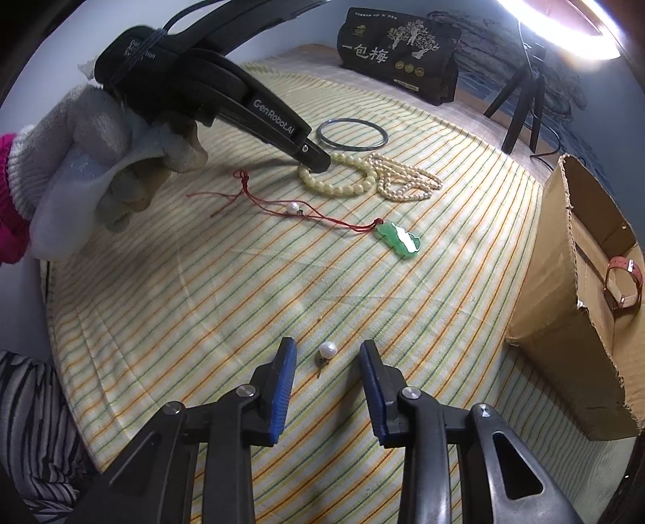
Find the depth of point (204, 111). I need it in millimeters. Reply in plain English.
103 millimeters, roughly.
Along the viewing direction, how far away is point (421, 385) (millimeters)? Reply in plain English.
That's 115 millimeters.
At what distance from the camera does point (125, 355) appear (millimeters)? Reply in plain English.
Approximately 116 millimeters.
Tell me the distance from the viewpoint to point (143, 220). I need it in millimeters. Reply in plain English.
About 166 millimeters.
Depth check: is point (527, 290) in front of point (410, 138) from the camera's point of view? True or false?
true
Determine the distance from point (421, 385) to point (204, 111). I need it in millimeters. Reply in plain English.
192 millimeters
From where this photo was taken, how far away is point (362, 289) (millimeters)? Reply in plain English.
It's 139 millimeters away.
